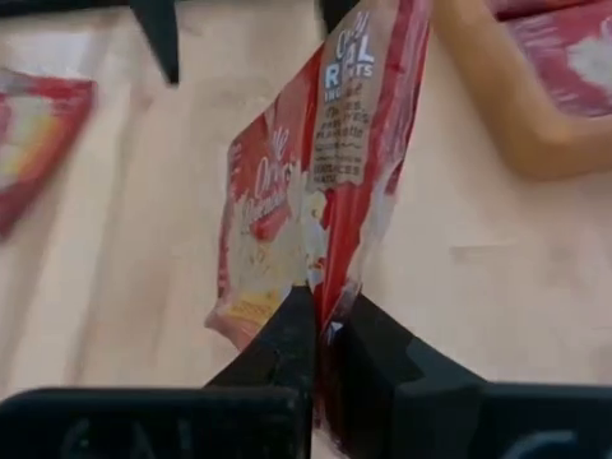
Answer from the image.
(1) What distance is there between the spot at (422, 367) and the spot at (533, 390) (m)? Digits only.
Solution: 0.029
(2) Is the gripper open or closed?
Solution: The gripper is closed on a packet.
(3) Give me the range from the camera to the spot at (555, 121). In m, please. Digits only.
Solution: 0.246
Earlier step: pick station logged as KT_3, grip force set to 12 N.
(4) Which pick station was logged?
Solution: The logged pick station was KT_3.
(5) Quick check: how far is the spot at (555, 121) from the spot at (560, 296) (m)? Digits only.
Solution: 0.103
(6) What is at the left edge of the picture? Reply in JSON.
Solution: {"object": "red and yellow packet"}
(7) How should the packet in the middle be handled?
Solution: Hold it gently but securely, since the thin wrapper can crumple or tear.
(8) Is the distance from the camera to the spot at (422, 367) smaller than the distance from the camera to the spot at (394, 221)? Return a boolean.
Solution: True
